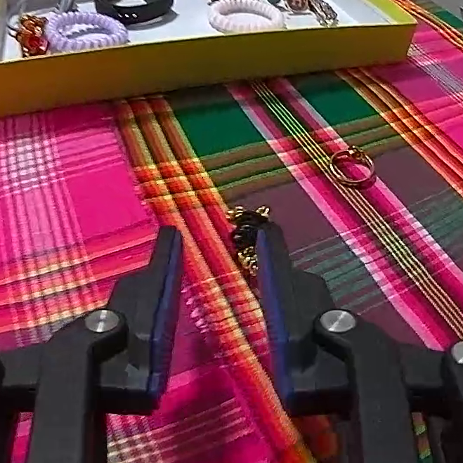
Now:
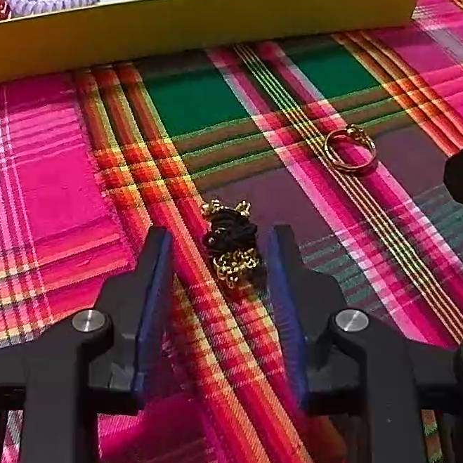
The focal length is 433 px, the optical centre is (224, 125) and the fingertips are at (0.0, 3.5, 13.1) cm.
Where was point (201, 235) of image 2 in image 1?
[227, 234]
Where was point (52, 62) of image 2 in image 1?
[92, 93]
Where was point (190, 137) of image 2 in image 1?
[215, 157]
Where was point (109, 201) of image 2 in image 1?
[148, 208]
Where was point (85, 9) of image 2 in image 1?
[118, 48]
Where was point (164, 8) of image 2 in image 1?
[187, 48]
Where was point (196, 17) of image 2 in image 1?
[215, 56]
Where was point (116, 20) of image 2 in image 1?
[145, 57]
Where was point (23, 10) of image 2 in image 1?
[63, 47]
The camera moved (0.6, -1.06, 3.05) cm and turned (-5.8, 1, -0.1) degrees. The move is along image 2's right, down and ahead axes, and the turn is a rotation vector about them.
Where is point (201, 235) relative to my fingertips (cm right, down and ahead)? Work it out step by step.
Same point in image 1: (227, 234)
Lens distortion: small
With the camera's turn undone = (227, 234) rotated by (5.8, -1, 0.1) degrees = (219, 188)
Disparity in y = 188 - 235 = -47 px
Pixels from centre = 188 - 125 = 63 px
Depth = (focal length * move down - pixels from centre * move ahead) / disparity = (433 * (-1.06) - 63 * 3.05) / (-47) = (-458.98 - 192.15) / (-47) = -651.13 / (-47) = 13.9 cm
Right of the camera = (x - centre x) * depth / focal length = (201 - 224) * 13.9 / 433 = -0.7 cm
Down from the camera = (y - centre y) * depth / focal length = (235 - 125) * 13.9 / 433 = 3.5 cm
From the fingertips = (right, down, depth) - fingertips = (-0.7, 3.5, 13.9) - (0.0, 3.5, 13.1) = (-0.7, 0.0, 0.8) cm
Between the fingers? maybe
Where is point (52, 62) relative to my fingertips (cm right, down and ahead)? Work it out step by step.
Same point in image 1: (92, 93)
Lens distortion: too large to triangulate
Depth by eye ≈ 18.7 cm
Right of the camera ≈ -7.9 cm
Down from the camera ≈ -2.9 cm
From the fingertips = (right, down, depth) - fingertips = (-7.9, -2.9, 18.7) - (0.0, 3.5, 13.1) = (-7.9, -6.4, 5.6) cm
Between the fingers? no
